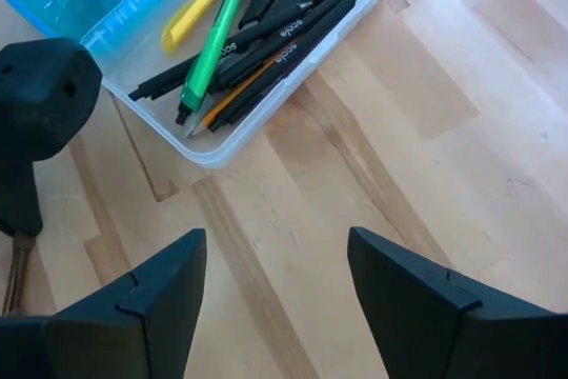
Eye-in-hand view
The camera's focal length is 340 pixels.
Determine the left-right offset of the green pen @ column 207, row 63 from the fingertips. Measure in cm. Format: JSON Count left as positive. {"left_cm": 3.9}
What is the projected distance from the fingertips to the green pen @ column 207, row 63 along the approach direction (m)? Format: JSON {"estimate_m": 0.134}
